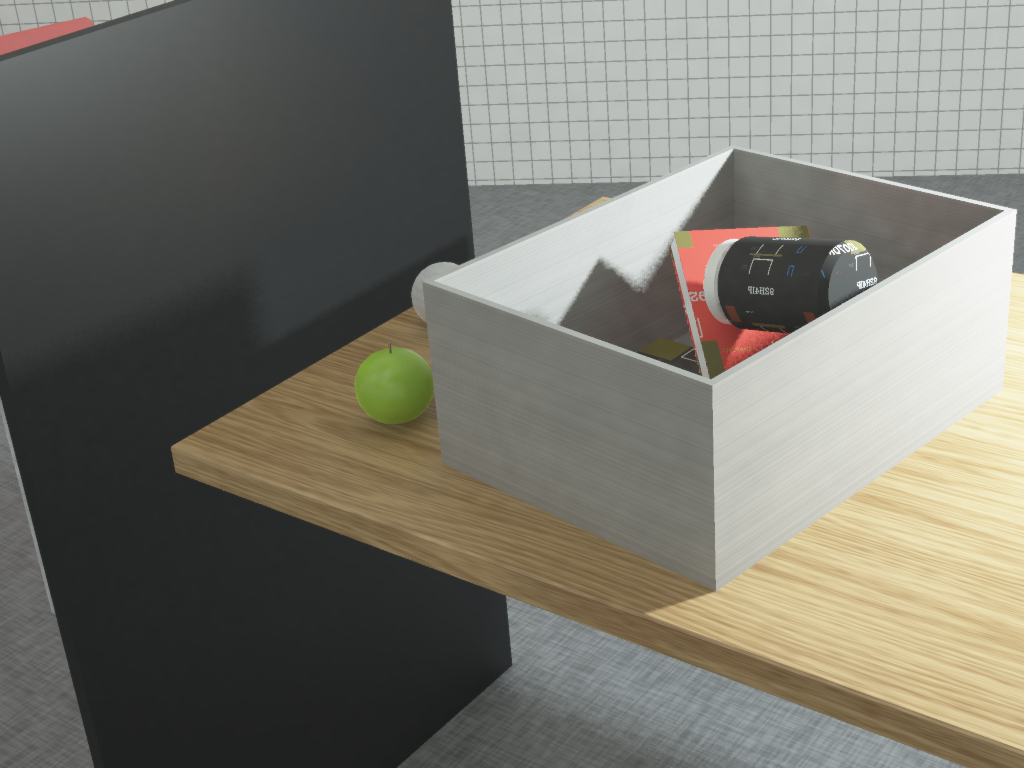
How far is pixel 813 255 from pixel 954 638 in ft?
1.064

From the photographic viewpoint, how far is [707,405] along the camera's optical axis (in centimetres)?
107.7

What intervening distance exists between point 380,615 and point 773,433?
1.049 metres

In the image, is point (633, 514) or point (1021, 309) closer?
point (633, 514)

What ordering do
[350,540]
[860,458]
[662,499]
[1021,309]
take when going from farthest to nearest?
1. [350,540]
2. [1021,309]
3. [860,458]
4. [662,499]

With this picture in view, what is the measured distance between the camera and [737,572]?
1158 mm

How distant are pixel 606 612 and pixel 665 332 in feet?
1.389

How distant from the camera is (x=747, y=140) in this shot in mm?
4127

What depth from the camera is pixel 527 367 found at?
1207 mm

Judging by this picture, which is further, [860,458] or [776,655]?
[860,458]

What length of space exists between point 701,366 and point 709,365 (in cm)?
2.0

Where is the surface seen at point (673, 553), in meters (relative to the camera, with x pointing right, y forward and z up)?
(0.120, 1.163, -0.126)

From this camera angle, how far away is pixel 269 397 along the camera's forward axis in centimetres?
147.7

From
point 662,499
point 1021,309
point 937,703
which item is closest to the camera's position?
point 937,703

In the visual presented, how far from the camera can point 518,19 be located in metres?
4.063

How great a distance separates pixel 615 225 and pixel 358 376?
0.267 metres

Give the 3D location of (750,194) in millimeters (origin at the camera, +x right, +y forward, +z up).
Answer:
(229, 1502, 182)

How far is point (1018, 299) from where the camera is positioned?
1.545 metres

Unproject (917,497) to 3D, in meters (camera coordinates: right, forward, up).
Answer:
(0.321, 1.237, -0.090)

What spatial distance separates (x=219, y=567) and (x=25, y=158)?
557 mm

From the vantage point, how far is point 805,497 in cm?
119.6

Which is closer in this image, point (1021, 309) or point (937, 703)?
point (937, 703)

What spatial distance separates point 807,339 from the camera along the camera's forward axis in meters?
1.135
